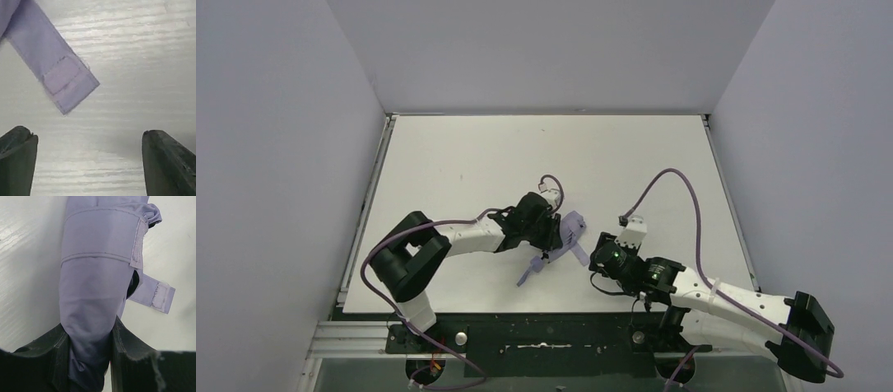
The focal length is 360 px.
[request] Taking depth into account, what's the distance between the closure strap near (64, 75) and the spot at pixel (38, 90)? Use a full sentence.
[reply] The direct distance between the closure strap near (64, 75) and the spot at pixel (38, 90) works out to 0.8 inches.
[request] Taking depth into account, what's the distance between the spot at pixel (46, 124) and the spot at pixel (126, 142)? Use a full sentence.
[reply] The direct distance between the spot at pixel (46, 124) and the spot at pixel (126, 142) works out to 2.1 inches.
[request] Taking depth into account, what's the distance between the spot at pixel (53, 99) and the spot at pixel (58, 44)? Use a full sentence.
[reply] The direct distance between the spot at pixel (53, 99) and the spot at pixel (58, 44) works out to 1.4 inches.
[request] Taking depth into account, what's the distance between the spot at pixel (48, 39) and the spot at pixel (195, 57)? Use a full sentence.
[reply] The direct distance between the spot at pixel (48, 39) and the spot at pixel (195, 57) works out to 3.7 inches.
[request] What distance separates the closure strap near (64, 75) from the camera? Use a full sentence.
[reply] The distance between the lens and the closure strap near (64, 75) is 9.0 inches.
